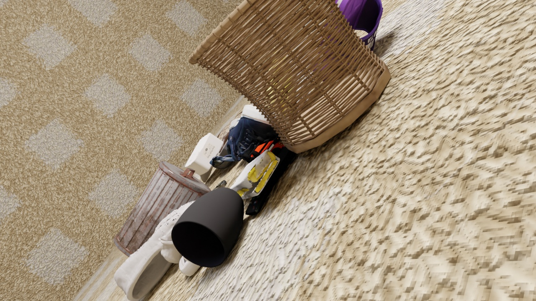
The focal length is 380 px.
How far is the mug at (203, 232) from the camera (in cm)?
56.2
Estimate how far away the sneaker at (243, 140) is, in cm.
82.0
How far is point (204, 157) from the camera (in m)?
1.108
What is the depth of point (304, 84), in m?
0.801
